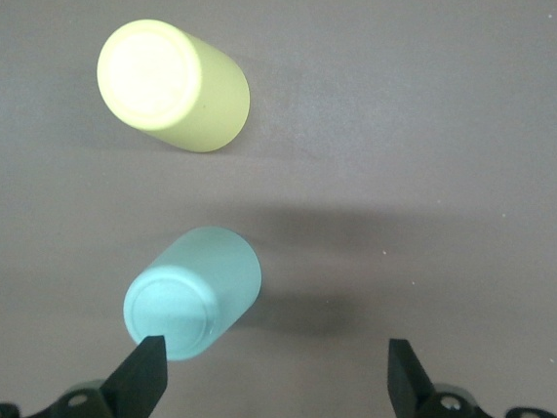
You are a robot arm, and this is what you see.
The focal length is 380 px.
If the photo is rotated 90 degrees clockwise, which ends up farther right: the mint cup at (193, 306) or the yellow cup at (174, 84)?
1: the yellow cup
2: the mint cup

1: the yellow cup

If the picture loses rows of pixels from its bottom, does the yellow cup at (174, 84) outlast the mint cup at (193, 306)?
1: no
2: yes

2: yes

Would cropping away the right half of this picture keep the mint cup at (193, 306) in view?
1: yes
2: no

1: yes

